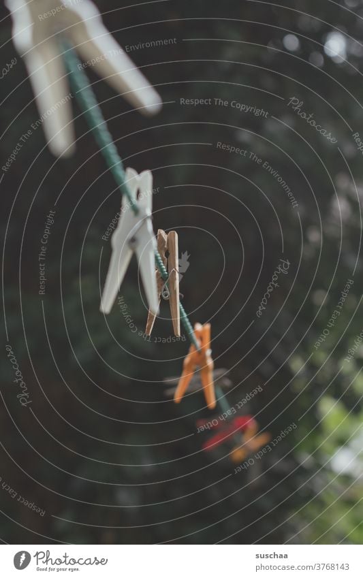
Physically, the wooden peg at (174, 280) is about 6 centimetres in length.
The longest measurement of the white clothespin at (133, 243) is around 8 centimetres.
Measured from the camera, the wooden peg at (174, 280) is 67 centimetres away.
